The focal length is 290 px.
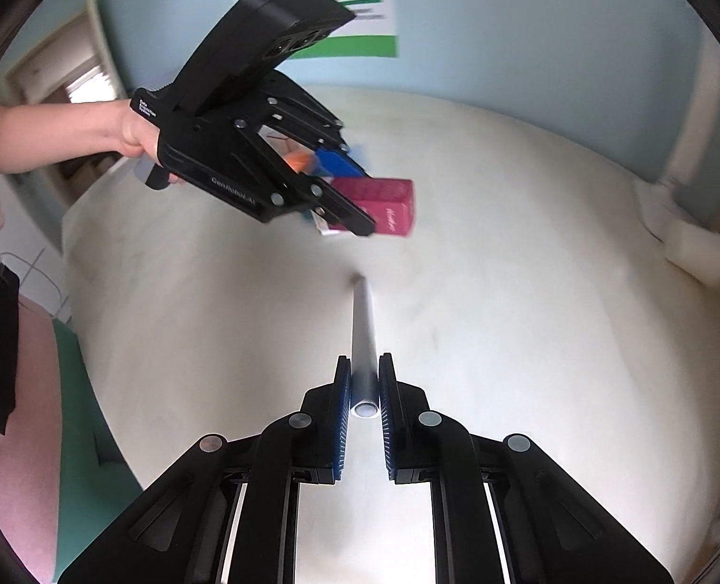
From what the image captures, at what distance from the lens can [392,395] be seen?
9.2 centimetres

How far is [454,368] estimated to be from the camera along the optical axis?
17.2 centimetres

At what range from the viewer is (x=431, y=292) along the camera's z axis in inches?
8.08

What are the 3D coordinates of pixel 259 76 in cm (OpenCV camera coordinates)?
(-5.8, -12.3, 12.4)

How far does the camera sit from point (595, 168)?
28.9cm

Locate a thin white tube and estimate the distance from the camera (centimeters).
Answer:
(364,335), 14.8 centimeters

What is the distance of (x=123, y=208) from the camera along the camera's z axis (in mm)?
357

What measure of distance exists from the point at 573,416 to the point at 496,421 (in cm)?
5.8

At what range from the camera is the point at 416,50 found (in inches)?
15.05

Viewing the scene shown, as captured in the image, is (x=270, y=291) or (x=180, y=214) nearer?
(x=270, y=291)

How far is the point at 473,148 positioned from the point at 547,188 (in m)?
0.108

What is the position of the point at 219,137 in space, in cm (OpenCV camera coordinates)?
(-7.1, -7.8, 11.8)

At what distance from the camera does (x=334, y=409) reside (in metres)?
0.085

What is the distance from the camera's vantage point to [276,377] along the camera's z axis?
7.14 inches

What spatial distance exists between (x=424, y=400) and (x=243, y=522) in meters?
0.067

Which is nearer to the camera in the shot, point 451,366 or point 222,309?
point 451,366

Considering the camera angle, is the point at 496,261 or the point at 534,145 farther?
the point at 534,145

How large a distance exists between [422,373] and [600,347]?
5.66 inches

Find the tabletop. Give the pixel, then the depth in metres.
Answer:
[526,316], 0.185 metres
